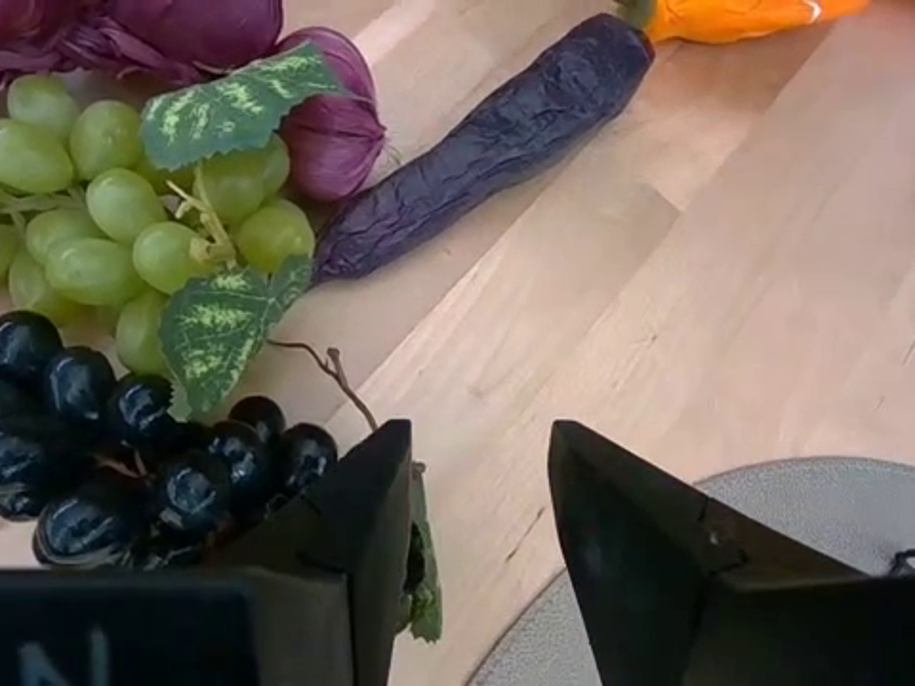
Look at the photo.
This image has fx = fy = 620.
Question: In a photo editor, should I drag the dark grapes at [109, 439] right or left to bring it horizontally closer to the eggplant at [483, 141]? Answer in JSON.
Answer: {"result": "right"}

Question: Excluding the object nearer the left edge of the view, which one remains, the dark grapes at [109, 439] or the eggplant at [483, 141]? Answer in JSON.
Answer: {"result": "the eggplant"}

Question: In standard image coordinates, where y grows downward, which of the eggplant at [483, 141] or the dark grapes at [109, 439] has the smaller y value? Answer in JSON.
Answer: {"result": "the eggplant"}

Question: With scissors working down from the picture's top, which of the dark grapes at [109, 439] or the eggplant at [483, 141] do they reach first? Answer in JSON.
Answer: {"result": "the eggplant"}

